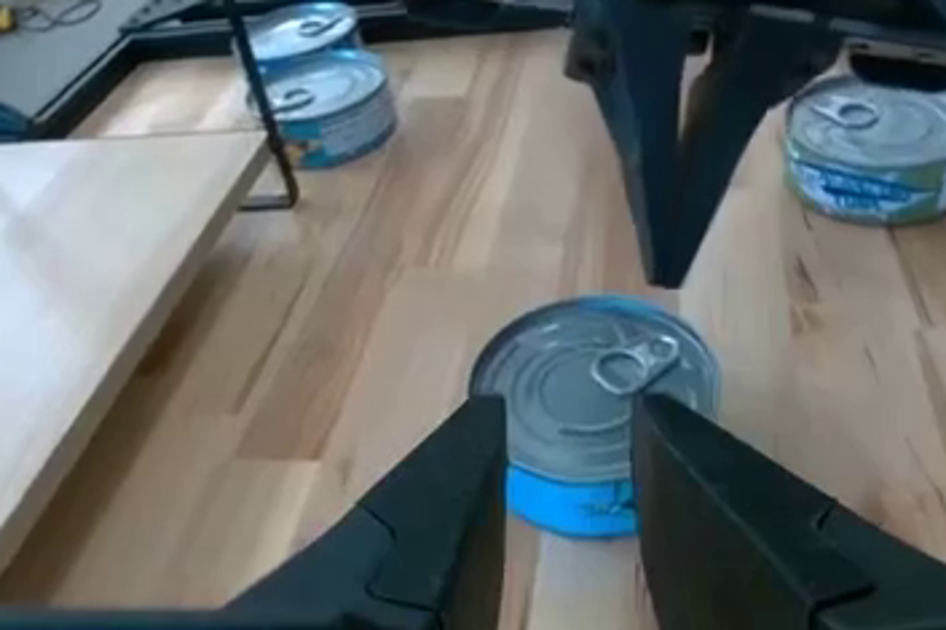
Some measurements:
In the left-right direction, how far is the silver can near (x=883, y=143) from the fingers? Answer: right by 0.158 meters
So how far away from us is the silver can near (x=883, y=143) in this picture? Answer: ~0.380 meters
